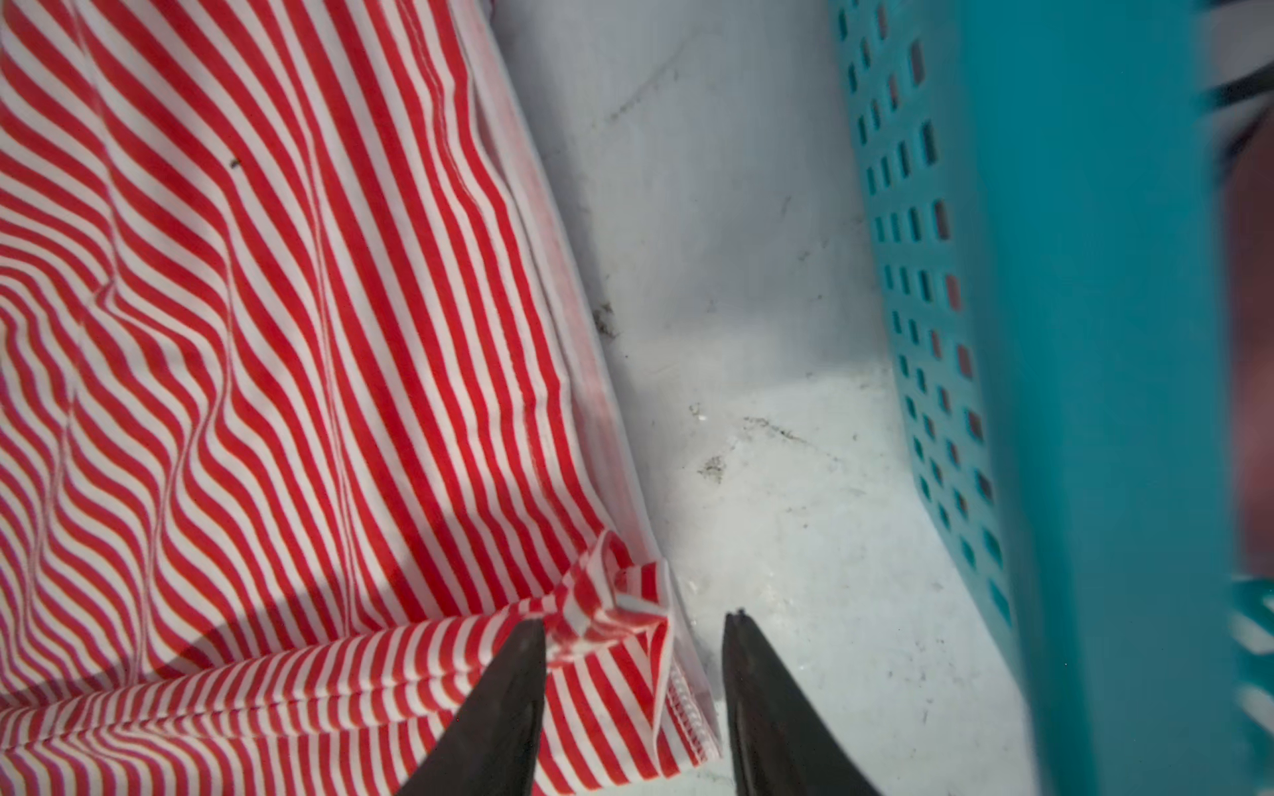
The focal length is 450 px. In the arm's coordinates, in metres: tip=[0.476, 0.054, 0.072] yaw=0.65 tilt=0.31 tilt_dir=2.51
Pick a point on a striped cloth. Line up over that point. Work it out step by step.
Striped cloth: pixel (298, 501)
Where the gripper would land: (645, 536)
Error right in the picture ≈ -0.120 m
Error up in the picture ≈ 0.004 m
Picture right, in the arm's axes = (cos(yaw), sin(yaw)) = (cos(0.65), sin(0.65)) = (0.796, 0.605)
Picture up, in the arm's axes = (-sin(yaw), cos(yaw)) = (-0.605, 0.796)
Move = error right × picture right + error up × picture up = -0.120 × (0.796, 0.605) + 0.004 × (-0.605, 0.796) = (-0.098, -0.069) m
New position = tip + move = (0.476, 0.054) + (-0.098, -0.069) = (0.378, -0.015) m
Length of the move = √((-0.098)² + (-0.069)²) = 0.120 m
Lined up before the move (within 0.02 m)? 0.120 ≥ 0.02, so no
